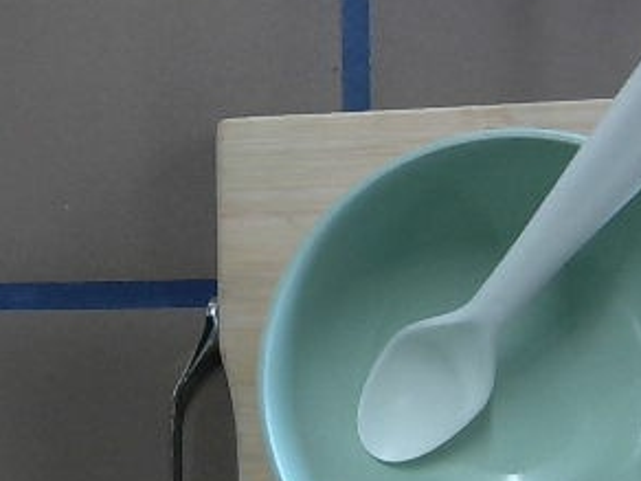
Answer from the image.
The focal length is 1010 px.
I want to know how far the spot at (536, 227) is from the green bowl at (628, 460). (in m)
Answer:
About 0.079 m, straight-line.
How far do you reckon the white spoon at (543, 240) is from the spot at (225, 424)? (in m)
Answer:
0.138 m or so.
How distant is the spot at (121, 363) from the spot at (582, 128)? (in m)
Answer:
Around 0.178 m, point to point.
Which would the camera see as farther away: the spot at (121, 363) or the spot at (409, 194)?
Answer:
That's the spot at (121, 363).
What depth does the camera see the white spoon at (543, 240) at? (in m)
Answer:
It's roughly 0.272 m from the lens.
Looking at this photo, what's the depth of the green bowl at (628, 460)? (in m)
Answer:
It's 0.297 m away.
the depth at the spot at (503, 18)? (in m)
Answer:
It's roughly 0.362 m from the lens.
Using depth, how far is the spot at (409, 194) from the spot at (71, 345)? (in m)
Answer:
I get 0.145 m.
